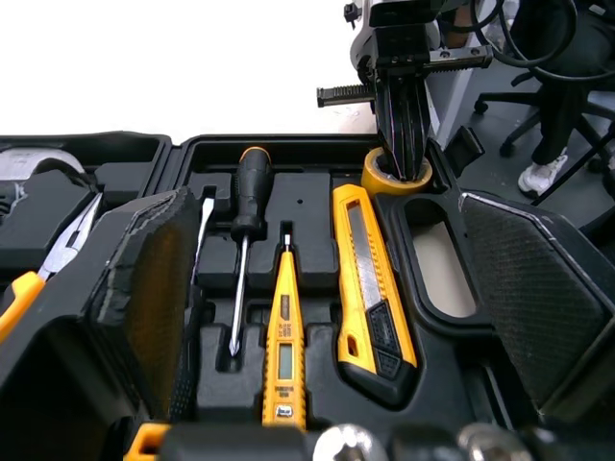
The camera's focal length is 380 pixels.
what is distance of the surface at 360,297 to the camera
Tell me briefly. Maybe 0.201 m.
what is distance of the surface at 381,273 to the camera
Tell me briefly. Maybe 0.211 m.
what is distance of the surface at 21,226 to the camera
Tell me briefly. Maybe 0.221 m.
